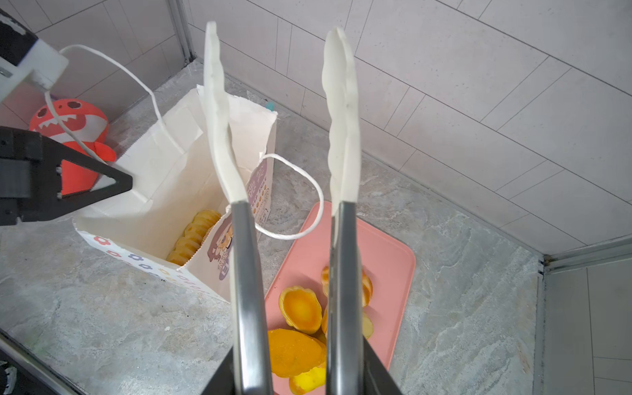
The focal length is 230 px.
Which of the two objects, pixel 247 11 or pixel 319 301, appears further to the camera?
pixel 247 11

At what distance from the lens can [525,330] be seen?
536mm

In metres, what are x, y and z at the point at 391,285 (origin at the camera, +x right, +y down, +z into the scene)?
(0.165, 0.185, 0.512)

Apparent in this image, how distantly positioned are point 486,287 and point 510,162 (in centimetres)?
27.4

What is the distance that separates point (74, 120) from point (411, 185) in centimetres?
78.6

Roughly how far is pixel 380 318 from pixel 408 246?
173 millimetres

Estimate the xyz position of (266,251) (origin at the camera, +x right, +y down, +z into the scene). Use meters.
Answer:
(-0.109, 0.113, 0.490)

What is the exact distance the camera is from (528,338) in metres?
0.530

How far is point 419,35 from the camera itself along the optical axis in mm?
465

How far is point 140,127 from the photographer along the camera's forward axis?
0.566 metres

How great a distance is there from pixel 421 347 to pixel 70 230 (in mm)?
749

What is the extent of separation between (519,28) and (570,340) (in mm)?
616

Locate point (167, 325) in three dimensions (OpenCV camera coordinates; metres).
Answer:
(-0.273, 0.221, 0.390)

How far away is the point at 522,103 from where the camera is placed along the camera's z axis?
468 millimetres

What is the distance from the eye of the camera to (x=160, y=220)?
0.314 m

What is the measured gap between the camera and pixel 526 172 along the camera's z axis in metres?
0.546

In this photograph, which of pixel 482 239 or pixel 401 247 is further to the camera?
pixel 482 239

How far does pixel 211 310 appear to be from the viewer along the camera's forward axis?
417 millimetres

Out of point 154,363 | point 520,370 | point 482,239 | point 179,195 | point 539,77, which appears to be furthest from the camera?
point 482,239

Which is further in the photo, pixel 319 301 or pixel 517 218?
pixel 517 218

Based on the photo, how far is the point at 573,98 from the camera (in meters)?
0.434

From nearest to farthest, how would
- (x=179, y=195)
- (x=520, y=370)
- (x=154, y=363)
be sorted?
(x=179, y=195) → (x=154, y=363) → (x=520, y=370)

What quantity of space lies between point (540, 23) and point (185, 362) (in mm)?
762
